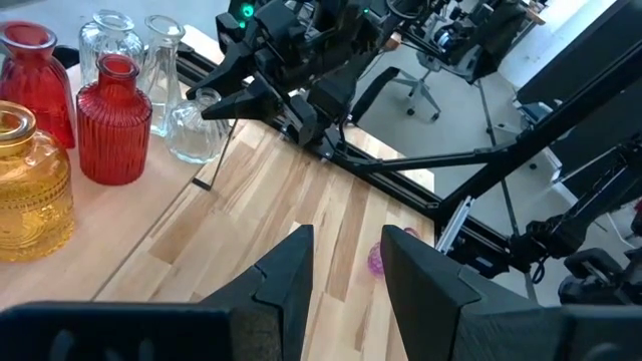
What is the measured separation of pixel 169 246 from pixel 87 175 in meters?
0.17

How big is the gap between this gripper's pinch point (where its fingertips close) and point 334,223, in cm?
53.2

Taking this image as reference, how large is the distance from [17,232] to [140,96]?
0.466 feet

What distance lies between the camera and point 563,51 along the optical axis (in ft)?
14.02

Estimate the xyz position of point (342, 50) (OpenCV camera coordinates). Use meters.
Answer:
(0.023, -0.159, 0.387)

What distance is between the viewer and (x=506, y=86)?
17.006ft

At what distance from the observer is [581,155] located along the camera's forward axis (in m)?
3.61

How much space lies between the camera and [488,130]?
377.6 centimetres

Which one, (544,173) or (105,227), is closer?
(105,227)

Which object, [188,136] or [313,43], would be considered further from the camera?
[188,136]

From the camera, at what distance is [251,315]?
0.04m

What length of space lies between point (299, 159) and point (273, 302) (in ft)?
2.14

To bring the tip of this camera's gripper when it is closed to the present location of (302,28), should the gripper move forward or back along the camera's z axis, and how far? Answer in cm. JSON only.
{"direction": "forward", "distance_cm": 21.7}

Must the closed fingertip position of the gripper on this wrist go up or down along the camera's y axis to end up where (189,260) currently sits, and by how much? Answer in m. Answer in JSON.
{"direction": "down", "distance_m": 0.091}

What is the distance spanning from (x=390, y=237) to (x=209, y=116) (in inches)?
11.93

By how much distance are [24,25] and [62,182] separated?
5.56 inches

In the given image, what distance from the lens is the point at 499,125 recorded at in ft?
13.12

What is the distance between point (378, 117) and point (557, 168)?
254.8cm

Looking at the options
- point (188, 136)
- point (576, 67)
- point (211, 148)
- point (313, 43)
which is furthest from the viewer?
point (576, 67)

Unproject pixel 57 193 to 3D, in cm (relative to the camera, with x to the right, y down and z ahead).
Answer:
(-18.8, 0.7, 22.8)

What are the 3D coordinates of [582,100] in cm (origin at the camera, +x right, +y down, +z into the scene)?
(43.5, -13.9, 53.9)

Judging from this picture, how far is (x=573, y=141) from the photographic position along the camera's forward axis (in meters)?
3.64

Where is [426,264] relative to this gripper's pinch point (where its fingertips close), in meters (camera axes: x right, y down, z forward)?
(0.014, 0.000, -0.034)

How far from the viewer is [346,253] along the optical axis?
606mm

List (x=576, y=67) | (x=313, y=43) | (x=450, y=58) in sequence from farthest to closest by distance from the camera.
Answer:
(x=576, y=67)
(x=450, y=58)
(x=313, y=43)

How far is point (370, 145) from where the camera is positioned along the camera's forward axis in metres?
0.85
